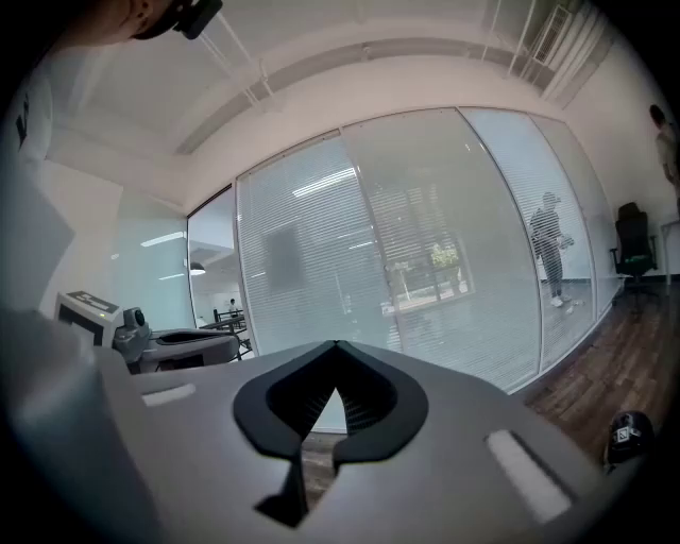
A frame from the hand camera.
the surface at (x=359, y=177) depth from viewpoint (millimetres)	918
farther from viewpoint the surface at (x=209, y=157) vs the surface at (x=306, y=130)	surface at (x=209, y=157)
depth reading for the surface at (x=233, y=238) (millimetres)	1125
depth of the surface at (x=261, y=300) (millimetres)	1042
